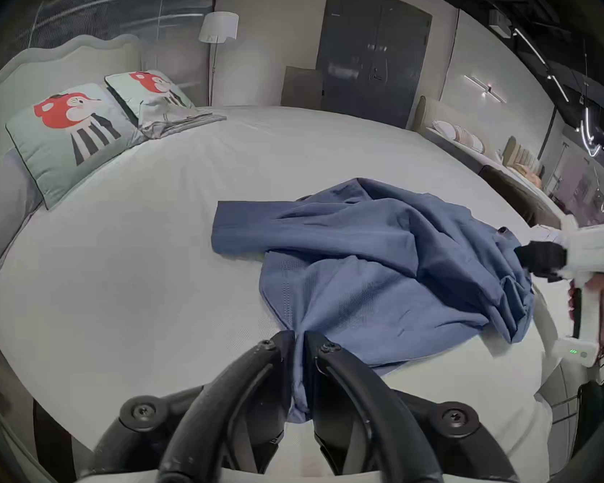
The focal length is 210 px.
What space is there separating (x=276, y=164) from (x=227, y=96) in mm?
2593

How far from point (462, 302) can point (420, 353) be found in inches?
3.54

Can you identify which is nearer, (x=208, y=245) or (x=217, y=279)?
(x=217, y=279)

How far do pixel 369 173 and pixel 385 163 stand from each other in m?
0.120

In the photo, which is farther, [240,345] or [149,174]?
[149,174]

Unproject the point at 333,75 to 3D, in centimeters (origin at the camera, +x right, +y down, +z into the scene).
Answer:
(40.2, -214.6, 207.6)

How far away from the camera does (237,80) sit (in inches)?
78.30

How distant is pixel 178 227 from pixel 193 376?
181 millimetres

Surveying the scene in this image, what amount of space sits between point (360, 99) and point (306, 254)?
2.965m

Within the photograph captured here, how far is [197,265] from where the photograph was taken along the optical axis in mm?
189

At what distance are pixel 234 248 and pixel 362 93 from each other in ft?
9.800

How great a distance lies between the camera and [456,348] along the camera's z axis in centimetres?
13.9

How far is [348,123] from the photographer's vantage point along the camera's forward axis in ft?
2.869

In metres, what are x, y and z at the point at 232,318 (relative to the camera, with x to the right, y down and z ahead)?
(-0.057, 0.063, 0.154)

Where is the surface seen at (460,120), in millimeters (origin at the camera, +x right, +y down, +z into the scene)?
(2372, -1843, 2127)

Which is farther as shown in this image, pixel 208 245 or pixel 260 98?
pixel 260 98

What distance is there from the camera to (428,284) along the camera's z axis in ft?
0.618

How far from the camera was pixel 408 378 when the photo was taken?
123 millimetres

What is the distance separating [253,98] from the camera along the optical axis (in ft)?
7.131

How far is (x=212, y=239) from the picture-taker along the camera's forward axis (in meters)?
0.211

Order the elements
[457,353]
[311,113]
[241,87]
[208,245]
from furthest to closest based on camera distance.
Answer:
[241,87], [311,113], [208,245], [457,353]

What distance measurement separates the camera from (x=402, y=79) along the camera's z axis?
2024 mm

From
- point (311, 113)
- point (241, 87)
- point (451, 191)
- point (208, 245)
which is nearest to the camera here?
point (208, 245)
